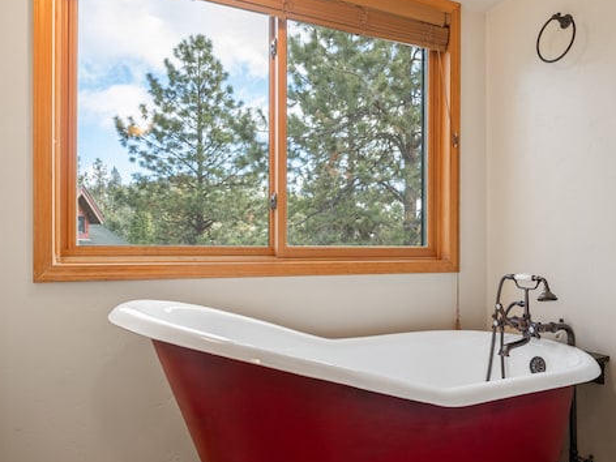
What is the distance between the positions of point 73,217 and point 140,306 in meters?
0.56

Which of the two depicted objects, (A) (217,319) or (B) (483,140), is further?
(B) (483,140)

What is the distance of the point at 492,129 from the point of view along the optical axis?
2.22 m

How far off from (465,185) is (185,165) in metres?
1.28

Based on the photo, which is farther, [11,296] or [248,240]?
[248,240]

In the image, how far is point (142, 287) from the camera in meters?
1.70

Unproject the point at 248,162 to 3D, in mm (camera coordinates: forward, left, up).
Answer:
(1988, 242, 284)

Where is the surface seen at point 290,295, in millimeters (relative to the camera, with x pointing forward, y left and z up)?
(1873, 67, -259)

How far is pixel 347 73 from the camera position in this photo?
2.15 metres

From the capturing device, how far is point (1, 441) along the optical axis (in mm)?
1527

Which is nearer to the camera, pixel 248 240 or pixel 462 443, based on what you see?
pixel 462 443

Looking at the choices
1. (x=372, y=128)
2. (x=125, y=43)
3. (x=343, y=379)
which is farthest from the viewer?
(x=372, y=128)

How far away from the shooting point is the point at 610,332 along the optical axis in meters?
1.62

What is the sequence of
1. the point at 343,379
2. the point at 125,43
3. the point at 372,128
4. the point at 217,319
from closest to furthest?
the point at 343,379, the point at 217,319, the point at 125,43, the point at 372,128

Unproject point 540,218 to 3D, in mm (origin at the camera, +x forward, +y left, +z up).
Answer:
(1931, -1001, 54)

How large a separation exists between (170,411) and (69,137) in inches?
40.9

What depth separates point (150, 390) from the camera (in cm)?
168

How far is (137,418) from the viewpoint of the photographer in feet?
5.45

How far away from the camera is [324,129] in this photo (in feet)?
6.90

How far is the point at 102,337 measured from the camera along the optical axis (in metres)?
1.64

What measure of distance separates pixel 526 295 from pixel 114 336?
149 cm

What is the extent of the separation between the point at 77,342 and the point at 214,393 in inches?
27.5

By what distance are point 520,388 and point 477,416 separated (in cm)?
14
